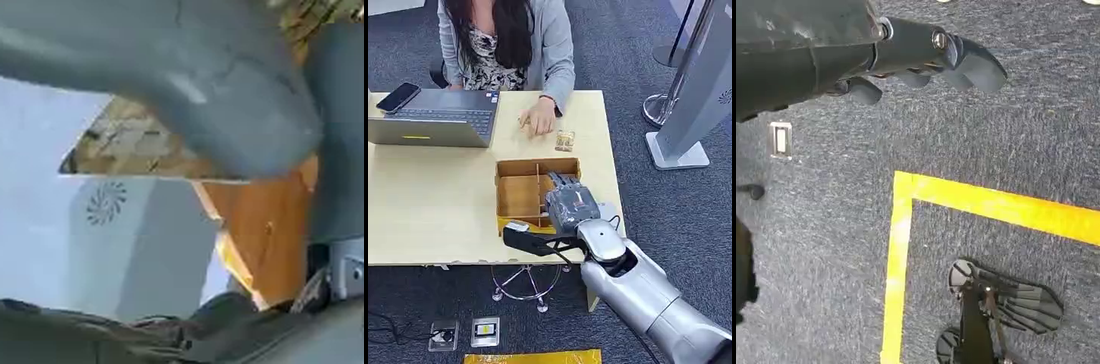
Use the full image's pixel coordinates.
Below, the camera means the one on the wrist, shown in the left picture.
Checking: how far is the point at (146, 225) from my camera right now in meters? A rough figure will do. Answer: 1.25 m
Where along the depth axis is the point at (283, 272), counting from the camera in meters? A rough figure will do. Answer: 0.25 m
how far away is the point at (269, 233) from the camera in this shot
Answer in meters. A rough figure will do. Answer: 0.24 m
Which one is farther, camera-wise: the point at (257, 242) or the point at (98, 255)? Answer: the point at (98, 255)
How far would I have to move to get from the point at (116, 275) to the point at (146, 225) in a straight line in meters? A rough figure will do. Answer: 0.10 m
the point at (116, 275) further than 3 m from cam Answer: no
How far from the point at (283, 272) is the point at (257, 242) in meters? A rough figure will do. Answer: 0.02 m
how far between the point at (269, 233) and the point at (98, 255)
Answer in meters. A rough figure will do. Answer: 1.04 m
